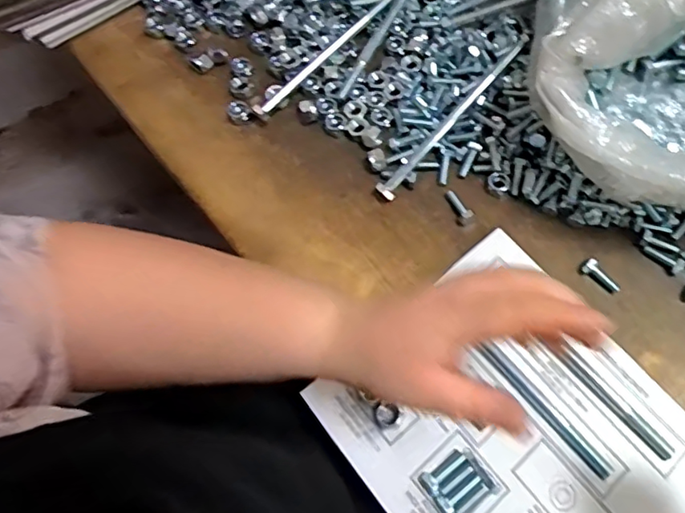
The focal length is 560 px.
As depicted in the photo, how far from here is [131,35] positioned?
1.823 feet

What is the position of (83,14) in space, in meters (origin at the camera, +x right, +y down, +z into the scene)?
(-0.235, -0.228, 0.555)

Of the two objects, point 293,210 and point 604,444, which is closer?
point 604,444

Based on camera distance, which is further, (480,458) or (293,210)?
(293,210)

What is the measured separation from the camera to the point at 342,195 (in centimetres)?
46.1

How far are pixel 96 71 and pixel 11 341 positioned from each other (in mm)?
325

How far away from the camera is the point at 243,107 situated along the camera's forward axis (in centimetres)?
49.9

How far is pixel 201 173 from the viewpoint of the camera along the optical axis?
0.488 metres

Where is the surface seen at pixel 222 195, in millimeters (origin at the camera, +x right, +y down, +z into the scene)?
(-92, -51, 476)

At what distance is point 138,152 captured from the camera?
100.2cm

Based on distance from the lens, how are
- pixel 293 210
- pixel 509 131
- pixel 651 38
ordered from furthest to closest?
pixel 293 210 → pixel 509 131 → pixel 651 38

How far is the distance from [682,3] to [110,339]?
37.0cm

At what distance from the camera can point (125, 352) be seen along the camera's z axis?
0.316 meters

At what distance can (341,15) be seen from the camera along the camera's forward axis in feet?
1.693

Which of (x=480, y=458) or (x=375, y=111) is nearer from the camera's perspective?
(x=480, y=458)

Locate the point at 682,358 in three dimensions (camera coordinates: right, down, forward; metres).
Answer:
(0.241, 0.074, 0.367)

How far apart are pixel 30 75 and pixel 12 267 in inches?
25.17

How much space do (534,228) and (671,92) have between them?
0.488 ft

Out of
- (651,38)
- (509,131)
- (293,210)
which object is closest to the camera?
(651,38)

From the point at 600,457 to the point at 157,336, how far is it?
281mm

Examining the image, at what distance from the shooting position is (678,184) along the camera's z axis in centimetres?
29.9

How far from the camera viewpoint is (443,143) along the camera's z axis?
1.467ft

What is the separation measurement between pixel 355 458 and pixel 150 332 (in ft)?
0.521
